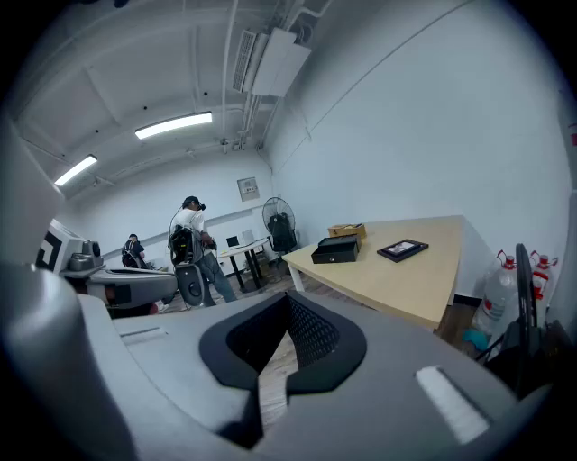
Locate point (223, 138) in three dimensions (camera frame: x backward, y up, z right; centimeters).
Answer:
(-231.9, 179.8, -135.2)

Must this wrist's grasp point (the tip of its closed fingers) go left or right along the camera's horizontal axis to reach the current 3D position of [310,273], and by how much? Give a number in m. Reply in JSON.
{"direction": "right", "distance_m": 0.120}

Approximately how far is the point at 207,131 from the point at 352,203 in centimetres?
302.1

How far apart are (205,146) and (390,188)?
3.476m

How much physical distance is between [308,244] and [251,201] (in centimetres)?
167.9

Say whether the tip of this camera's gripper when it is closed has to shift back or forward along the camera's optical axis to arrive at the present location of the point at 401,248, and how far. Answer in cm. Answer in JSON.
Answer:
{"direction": "forward", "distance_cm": 41.8}

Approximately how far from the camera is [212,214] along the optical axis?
9.298 feet

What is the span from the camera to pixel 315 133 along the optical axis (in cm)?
163.8

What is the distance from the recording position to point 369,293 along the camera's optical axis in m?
0.384

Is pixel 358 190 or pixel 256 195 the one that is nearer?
pixel 358 190

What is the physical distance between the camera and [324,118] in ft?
4.593

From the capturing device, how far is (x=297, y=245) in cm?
321.7

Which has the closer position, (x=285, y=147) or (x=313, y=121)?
(x=313, y=121)

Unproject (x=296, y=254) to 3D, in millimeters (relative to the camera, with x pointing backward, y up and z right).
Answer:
(-1043, -217, 50)

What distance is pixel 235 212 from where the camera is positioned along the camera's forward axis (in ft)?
9.986

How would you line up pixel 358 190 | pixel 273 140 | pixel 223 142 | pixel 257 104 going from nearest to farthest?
pixel 358 190
pixel 257 104
pixel 223 142
pixel 273 140

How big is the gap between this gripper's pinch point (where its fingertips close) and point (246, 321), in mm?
48

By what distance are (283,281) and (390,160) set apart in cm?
217.1

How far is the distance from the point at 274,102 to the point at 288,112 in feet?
1.467

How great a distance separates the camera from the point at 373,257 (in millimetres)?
591

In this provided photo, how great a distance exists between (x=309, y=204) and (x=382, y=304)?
2.049m

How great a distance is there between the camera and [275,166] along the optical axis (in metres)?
2.996

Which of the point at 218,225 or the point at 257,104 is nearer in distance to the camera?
the point at 257,104

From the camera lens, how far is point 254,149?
3176 millimetres

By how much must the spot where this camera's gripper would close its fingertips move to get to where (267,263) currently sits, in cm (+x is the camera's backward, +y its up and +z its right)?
(-286.7, -77.7, -49.6)

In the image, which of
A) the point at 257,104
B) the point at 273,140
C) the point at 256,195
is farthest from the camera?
the point at 256,195

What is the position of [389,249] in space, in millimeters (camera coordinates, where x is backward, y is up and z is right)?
(-563, -112, 481)
